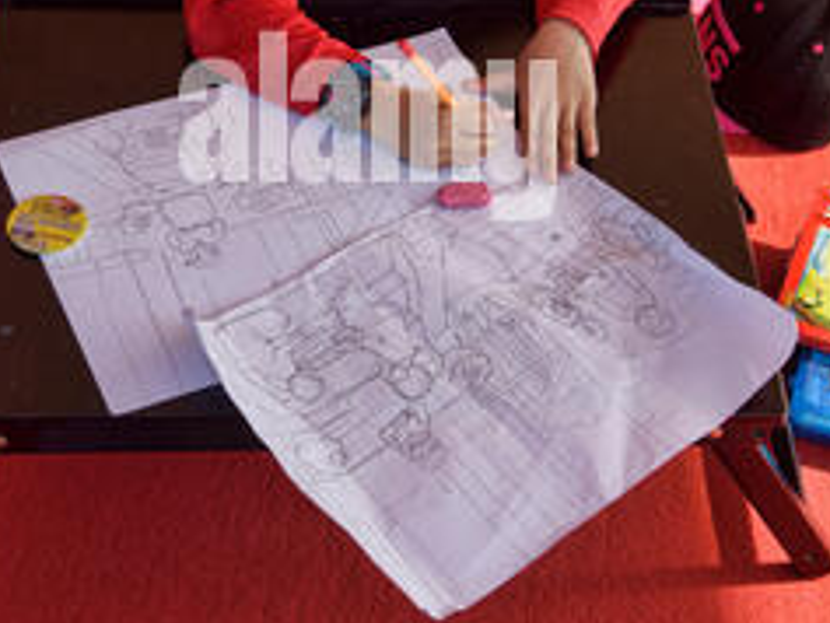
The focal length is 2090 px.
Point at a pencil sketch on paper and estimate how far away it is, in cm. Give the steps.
Position in the image: (495, 376)
Edges: (257, 432), (789, 320)
Span in pixels = sqrt((789 - 257)^2 + (432 - 320)^2) = 544 px
Actual span ≈ 34.4 cm
Depth = focal length * actual span / span in pixels = 2090 * 34.4 / 544 = 132.2 cm
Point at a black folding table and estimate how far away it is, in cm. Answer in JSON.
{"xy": [145, 61], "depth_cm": 147.9}
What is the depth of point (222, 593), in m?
1.63
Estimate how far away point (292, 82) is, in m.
1.42
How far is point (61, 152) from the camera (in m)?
1.41
